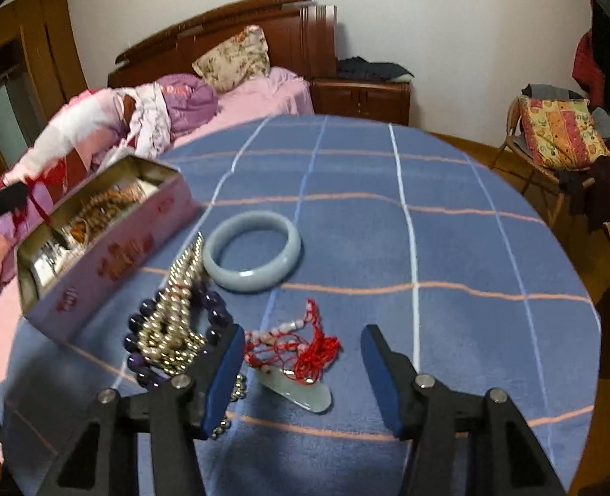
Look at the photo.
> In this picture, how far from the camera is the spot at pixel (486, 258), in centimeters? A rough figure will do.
Roughly 16 centimeters.
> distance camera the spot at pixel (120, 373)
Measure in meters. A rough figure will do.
Around 0.13 meters.
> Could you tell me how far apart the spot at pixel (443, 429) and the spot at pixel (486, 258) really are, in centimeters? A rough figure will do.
About 16 centimeters, straight-line.
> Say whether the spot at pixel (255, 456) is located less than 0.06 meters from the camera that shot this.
no
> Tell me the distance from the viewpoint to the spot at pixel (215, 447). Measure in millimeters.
About 102 millimeters from the camera.
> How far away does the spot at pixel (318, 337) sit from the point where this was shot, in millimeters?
143 millimeters.
